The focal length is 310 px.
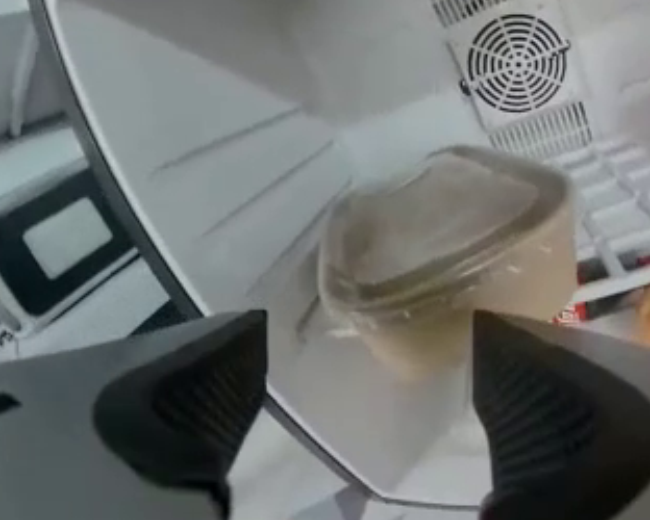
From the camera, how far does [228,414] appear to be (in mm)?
84

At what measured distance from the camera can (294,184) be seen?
0.23 metres

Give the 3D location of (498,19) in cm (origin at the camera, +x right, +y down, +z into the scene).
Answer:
(13.2, -17.6, 16.8)

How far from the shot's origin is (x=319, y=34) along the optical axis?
233 mm

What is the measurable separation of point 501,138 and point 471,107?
38mm

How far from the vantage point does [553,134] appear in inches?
8.13

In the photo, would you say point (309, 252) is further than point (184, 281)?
Yes

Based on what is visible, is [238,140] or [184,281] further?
[238,140]

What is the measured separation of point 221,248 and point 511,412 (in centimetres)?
14.9

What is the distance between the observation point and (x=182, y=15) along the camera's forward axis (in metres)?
0.15

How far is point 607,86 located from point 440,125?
0.488 feet

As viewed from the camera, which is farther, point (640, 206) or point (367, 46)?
point (367, 46)

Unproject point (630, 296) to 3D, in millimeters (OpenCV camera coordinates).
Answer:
(263, 52, 213)

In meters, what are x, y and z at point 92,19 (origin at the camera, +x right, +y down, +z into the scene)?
(-0.123, -0.108, 0.111)

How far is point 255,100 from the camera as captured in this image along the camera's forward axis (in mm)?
201

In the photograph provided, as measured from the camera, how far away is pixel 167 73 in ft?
0.49

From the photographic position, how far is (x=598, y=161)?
0.575 ft

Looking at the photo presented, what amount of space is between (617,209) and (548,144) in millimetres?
109

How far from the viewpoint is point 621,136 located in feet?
0.59

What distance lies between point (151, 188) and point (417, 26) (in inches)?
9.05

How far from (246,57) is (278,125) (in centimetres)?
5.7
